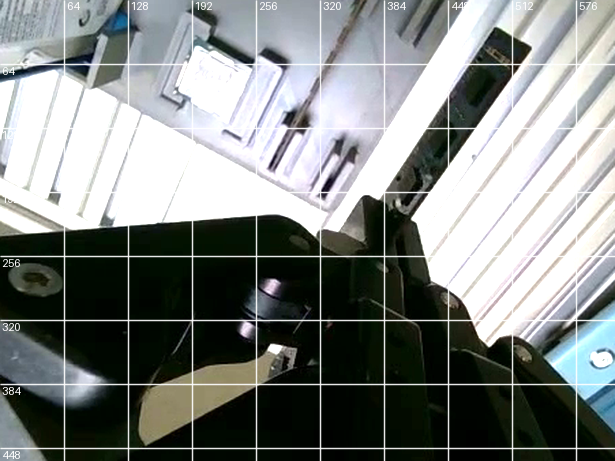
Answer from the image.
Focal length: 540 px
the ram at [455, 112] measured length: 5.2 cm.
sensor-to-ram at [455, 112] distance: 14.8 cm.
